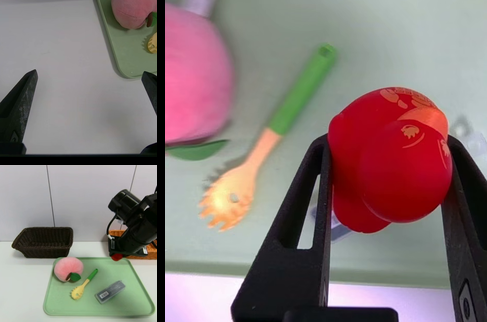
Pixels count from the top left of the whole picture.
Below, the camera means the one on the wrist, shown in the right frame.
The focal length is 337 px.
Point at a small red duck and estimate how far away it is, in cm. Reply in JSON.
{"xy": [390, 159], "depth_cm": 8.9}
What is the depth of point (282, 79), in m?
0.263
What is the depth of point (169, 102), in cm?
20.3
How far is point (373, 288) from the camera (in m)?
0.293
